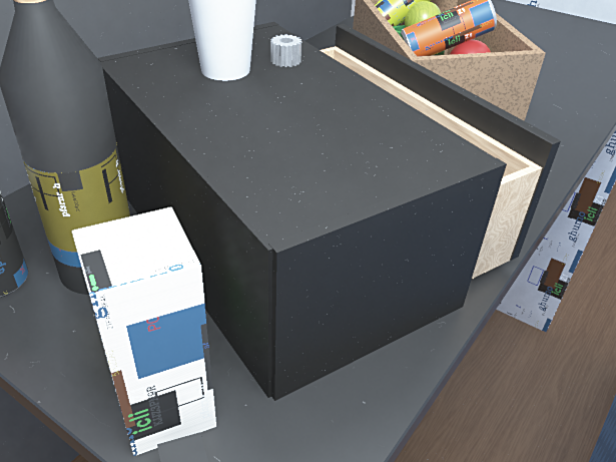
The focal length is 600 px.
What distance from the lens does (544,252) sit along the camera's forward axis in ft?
5.612

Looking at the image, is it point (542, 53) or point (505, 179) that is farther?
point (542, 53)

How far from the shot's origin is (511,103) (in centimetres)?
92.8

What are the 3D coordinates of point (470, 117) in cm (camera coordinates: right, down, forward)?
(17.8, -12.4, 67.3)

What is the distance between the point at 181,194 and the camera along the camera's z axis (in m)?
0.564

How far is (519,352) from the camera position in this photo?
5.824 feet

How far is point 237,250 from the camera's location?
1.586 feet

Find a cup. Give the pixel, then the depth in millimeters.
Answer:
(222, 12), 595 millimeters

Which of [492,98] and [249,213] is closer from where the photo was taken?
[249,213]

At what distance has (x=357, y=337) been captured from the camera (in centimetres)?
55.7

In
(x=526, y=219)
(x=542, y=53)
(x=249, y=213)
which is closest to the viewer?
(x=249, y=213)

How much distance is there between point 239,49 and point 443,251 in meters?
0.293

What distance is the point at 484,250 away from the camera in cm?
64.3

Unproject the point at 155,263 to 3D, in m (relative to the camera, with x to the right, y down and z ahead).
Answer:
(-0.102, 0.021, 0.395)

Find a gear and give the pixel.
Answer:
[285, 50]

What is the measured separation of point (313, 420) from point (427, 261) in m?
0.177

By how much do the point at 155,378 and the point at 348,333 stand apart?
0.183 metres

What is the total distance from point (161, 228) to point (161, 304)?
0.056m

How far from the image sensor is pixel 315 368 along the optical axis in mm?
546
